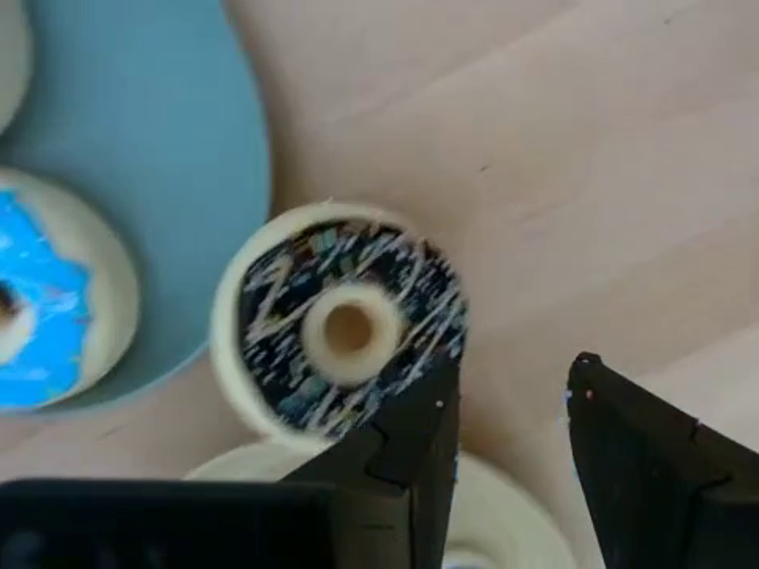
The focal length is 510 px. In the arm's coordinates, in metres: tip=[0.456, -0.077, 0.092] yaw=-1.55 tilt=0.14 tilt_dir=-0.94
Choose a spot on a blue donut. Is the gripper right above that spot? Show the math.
Blue donut: at (5, 301)
Spot straight below the gripper: (457, 293)
Offset right in the image ≈ -0.151 m
Offset up in the image ≈ -0.001 m
Image right, in the arm's axes = (cos(yaw), sin(yaw)) = (cos(-1.55), sin(-1.55)) = (0.021, -1.000)
Image up, in the arm's axes = (-sin(yaw), cos(yaw)) = (1.000, 0.021)
Move = offset right * image right + offset up * image up = -0.151 * (0.021, -1.000) + (-0.001) * (1.000, 0.021) = (-0.004, 0.151) m
Goal = tip + move = (0.456, -0.077) + (-0.004, 0.151) = (0.452, 0.074) m
Distance to move = sqrt((-0.004)^2 + 0.151^2) = 0.151 m
Lined up (within 0.02 m)? 0.151 >= 0.02, so no
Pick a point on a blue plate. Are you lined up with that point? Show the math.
Blue plate: at (177, 143)
Spot straight below the gripper: (457, 293)
Offset right in the image ≈ -0.094 m
Offset up in the image ≈ 0.050 m
Image right, in the arm's axes = (cos(yaw), sin(yaw)) = (cos(-1.55), sin(-1.55)) = (0.021, -1.000)
Image up, in the arm's axes = (-sin(yaw), cos(yaw)) = (1.000, 0.021)
Move = offset right * image right + offset up * image up = -0.094 * (0.021, -1.000) + 0.050 * (1.000, 0.021) = (0.048, 0.095) m
Goal = tip + move = (0.456, -0.077) + (0.048, 0.095) = (0.504, 0.018) m
Distance to move = sqrt(0.048^2 + 0.095^2) = 0.106 m
Lined up (within 0.02 m)? 0.106 >= 0.02, so no
